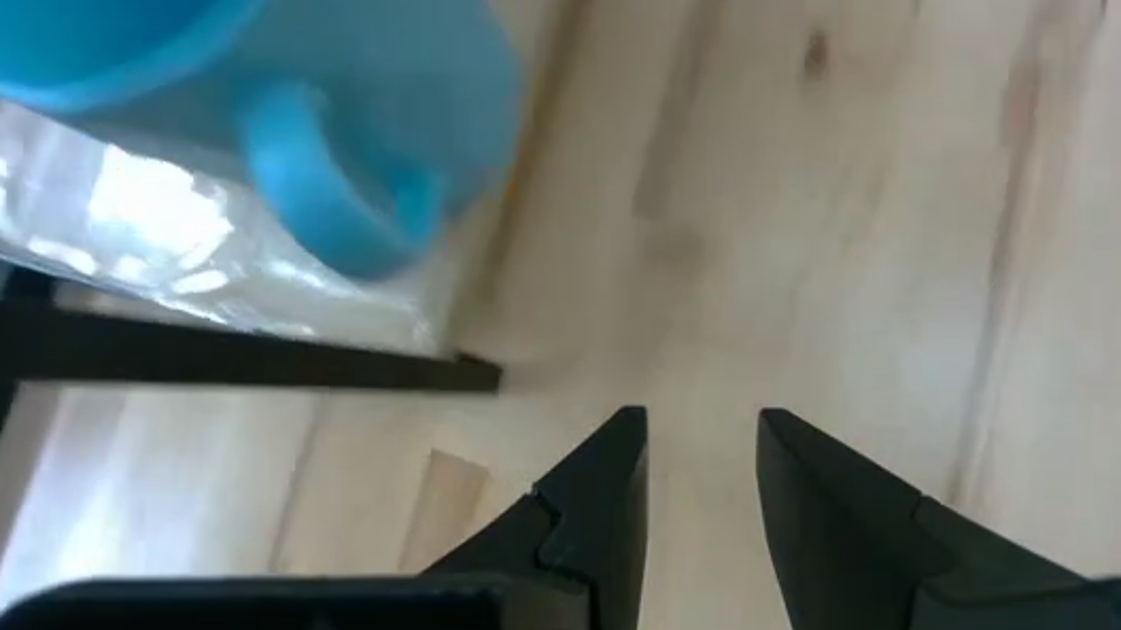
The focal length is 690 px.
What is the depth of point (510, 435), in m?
0.233
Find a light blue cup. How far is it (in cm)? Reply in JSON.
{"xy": [283, 56], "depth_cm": 11.4}
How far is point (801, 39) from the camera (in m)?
0.234
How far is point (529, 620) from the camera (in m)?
0.039
